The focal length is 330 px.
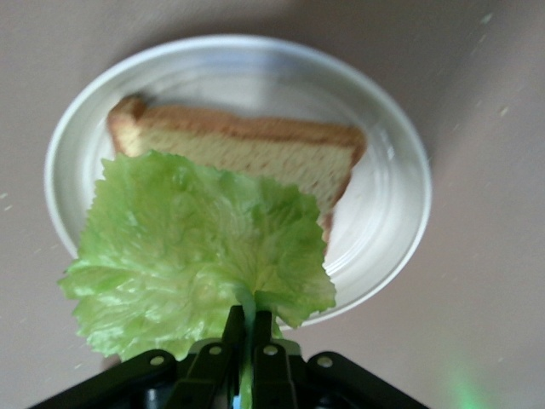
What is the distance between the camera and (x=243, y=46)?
4.82 inches

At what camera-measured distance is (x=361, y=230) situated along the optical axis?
19.8 centimetres

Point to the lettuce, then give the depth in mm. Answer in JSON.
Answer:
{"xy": [197, 248], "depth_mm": 134}

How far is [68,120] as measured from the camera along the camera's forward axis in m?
0.138

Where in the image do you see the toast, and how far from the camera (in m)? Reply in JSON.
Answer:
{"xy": [255, 148], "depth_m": 0.153}

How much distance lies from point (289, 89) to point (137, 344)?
12.9 centimetres

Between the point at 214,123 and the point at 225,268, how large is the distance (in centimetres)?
6.4

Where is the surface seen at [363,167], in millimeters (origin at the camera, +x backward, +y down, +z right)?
(-168, -20, 45)

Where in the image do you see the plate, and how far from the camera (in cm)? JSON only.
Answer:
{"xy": [382, 221], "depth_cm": 19.0}

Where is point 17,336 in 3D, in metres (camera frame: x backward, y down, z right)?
(-0.300, 0.120, -0.236)

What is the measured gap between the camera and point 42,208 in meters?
0.205

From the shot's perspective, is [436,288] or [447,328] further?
[447,328]

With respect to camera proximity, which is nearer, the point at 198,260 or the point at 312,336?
the point at 198,260

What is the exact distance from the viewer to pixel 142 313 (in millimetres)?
140

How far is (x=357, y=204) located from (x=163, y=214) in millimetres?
106

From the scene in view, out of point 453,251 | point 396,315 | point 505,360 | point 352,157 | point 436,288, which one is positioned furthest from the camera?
point 505,360

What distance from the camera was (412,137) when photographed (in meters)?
0.147

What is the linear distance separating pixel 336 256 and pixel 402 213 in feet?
0.170

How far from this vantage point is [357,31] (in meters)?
0.142

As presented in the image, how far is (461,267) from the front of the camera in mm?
241
